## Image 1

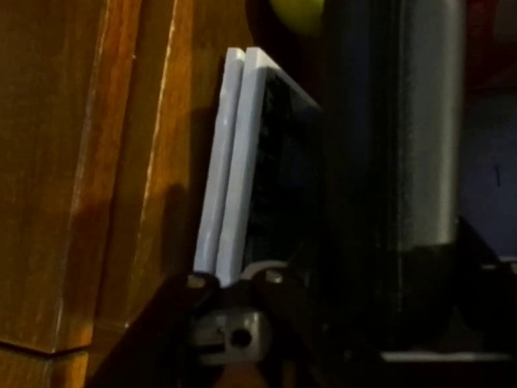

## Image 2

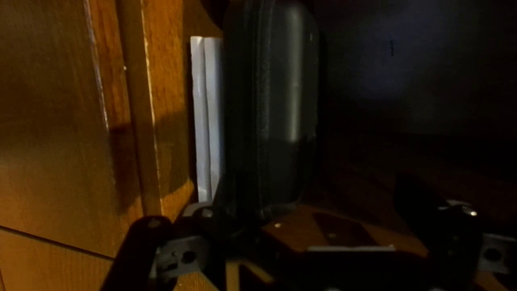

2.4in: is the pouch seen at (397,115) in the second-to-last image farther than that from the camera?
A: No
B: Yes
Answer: B
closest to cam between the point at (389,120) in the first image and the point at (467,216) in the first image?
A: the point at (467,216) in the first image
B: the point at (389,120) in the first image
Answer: B
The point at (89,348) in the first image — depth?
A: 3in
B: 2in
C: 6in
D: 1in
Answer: C
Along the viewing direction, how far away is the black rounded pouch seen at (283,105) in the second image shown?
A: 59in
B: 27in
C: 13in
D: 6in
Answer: D
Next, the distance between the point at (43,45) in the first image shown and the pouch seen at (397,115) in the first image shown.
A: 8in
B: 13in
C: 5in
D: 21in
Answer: C
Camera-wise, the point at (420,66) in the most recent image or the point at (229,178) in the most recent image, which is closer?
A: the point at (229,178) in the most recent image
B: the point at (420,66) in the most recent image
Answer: A
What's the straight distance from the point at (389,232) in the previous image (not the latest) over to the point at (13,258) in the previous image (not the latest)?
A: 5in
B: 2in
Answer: A
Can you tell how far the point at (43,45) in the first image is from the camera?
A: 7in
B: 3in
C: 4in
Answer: A
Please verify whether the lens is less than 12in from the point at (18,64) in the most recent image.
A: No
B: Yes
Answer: B
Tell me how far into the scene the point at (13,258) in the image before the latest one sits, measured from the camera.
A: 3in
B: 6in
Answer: B
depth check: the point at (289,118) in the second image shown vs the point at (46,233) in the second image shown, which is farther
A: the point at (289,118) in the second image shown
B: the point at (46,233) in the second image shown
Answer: B
